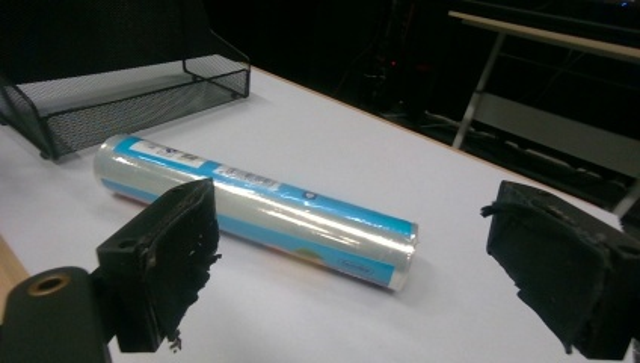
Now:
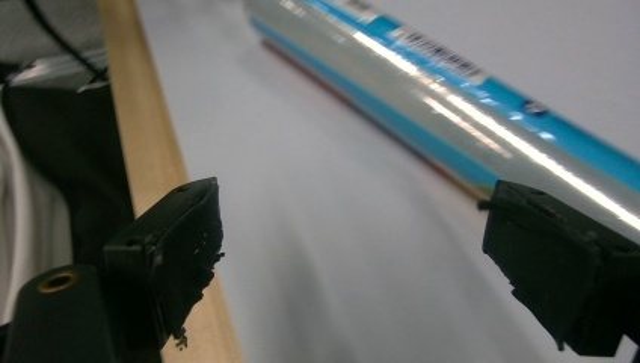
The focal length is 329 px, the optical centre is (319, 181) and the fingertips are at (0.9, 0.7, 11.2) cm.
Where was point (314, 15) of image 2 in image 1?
[158, 168]
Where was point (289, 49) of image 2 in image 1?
[141, 195]
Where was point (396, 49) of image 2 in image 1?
[220, 179]
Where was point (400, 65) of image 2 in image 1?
[226, 189]
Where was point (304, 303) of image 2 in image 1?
out of view
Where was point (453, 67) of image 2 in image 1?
[259, 183]
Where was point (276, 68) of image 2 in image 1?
[132, 212]
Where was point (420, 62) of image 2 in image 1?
[239, 184]
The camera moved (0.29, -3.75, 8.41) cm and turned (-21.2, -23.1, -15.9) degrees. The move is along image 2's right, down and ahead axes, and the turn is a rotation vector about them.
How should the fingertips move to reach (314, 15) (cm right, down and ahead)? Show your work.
Same point in image 1: (158, 168)
Lens distortion: small
Corrected for the turn = (158, 168) rotated by (21.2, 23.1, 15.9) degrees = (320, 19)
Shift in x = 320 − 314 = 6 px, too small to triangulate
Depth ≈ 21.3 cm
Right of the camera = (x − centre x) × depth ÷ focal length = (314 − 319) × 21.3 ÷ 329 = -0.3 cm
Down from the camera = (y − centre y) × depth ÷ focal length = (15 − 181) × 21.3 ÷ 329 = -10.7 cm
Offset = (right, down, depth) − fingertips = (-0.3, -10.7, 21.3) − (0.9, 0.7, 11.2) = (-1.2, -11.4, 10.1) cm
Is that point where the fingertips would close? no
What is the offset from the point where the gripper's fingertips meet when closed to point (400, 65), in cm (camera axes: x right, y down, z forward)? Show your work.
Same point in image 1: (226, 189)
Lens distortion: small
Corrected for the turn = (226, 189) rotated by (21.2, 23.1, 15.9) degrees = (379, 56)
Shift in x = 379 − 400 = -21 px
Pixels from centre = 379 − 319 = 60 px
Depth = (focal length × move right − pixels from centre × move ahead) ÷ shift = (329 × 0.29 − 60 × 8.41) ÷ (-21) = (95.41 − 504.6) ÷ (-21) = -409.19 ÷ (-21) = 19.5 cm
Right of the camera = (x − centre x) × depth ÷ focal length = (400 − 319) × 19.5 ÷ 329 = 4.8 cm
Down from the camera = (y − centre y) × depth ÷ focal length = (65 − 181) × 19.5 ÷ 329 = -6.9 cm
Offset = (right, down, depth) − fingertips = (4.8, -6.9, 19.5) − (0.9, 0.7, 11.2) = (3.9, -7.6, 8.3) cm
Is that point where the fingertips would close? no
